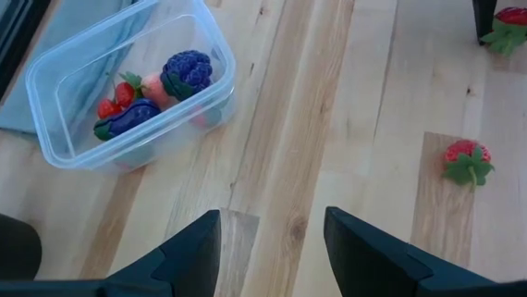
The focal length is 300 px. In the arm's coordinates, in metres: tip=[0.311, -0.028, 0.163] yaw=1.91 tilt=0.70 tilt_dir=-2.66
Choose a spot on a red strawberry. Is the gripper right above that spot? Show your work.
Red strawberry: pixel (467, 156)
Where the gripper would land: (279, 254)
Error right in the picture ≈ 0.156 m
Error up in the picture ≈ 0.072 m
Picture right, in the arm's axes = (cos(yaw), sin(yaw)) = (cos(1.91), sin(1.91)) = (-0.333, 0.943)
Picture up, in the arm's axes = (-sin(yaw), cos(yaw)) = (-0.943, -0.333)
Move = error right × picture right + error up × picture up = 0.156 × (-0.333, 0.943) + 0.072 × (-0.943, -0.333) = (-0.120, 0.123) m
Target = tip + move = (0.311, -0.028) + (-0.120, 0.123) = (0.191, 0.095) m
Length of the move = √((-0.120)² + 0.123²) = 0.172 m
Lined up (within 0.02 m)? 0.172 ≥ 0.02, so no
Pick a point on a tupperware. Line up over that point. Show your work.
Tupperware: pixel (91, 50)
Where the gripper would land: (279, 254)
Error right in the picture ≈ -0.170 m
Error up in the picture ≈ 0.185 m
Picture right, in the arm's axes = (cos(yaw), sin(yaw)) = (cos(1.91), sin(1.91)) = (-0.333, 0.943)
Picture up, in the arm's axes = (-sin(yaw), cos(yaw)) = (-0.943, -0.333)
Move = error right × picture right + error up × picture up = -0.170 × (-0.333, 0.943) + 0.185 × (-0.943, -0.333) = (-0.118, -0.222) m
Target = tip + move = (0.311, -0.028) + (-0.118, -0.222) = (0.193, -0.250) m
Length of the move = √((-0.118)² + (-0.222)²) = 0.251 m
Lined up before moving (within 0.02 m)? 0.251 ≥ 0.02, so no
